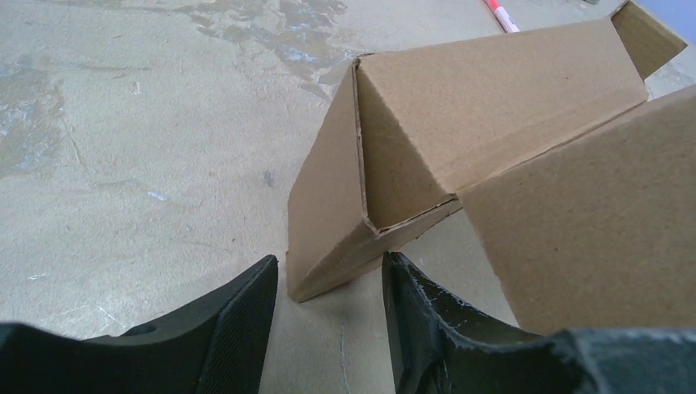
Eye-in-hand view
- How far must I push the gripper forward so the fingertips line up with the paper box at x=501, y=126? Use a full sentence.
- Along where the gripper points, the separation between its tips and the paper box at x=501, y=126 is 10 mm.
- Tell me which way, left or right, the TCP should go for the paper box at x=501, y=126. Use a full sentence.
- The lateral correction needed for the paper box at x=501, y=126 is to the right.
